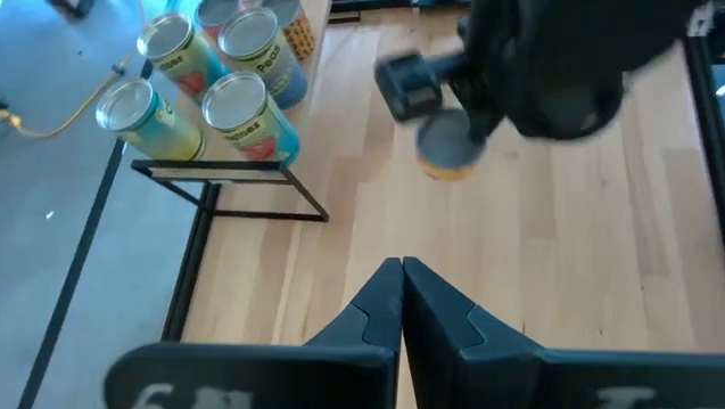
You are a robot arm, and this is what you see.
### I'd like to know which is nearer the camera: the spot at pixel (x=50, y=157) or the spot at pixel (x=669, y=327).
spot at pixel (x=669, y=327)

### I'd like to know which is nearer the camera: the spot at pixel (x=156, y=221) or the spot at pixel (x=541, y=280).
spot at pixel (x=541, y=280)

### I'd like to know which is nearer the camera: the spot at pixel (x=130, y=87) or the spot at pixel (x=261, y=358).
spot at pixel (x=261, y=358)

### The spot at pixel (x=151, y=58) is how far from the camera? In centimeters, please.
41.9

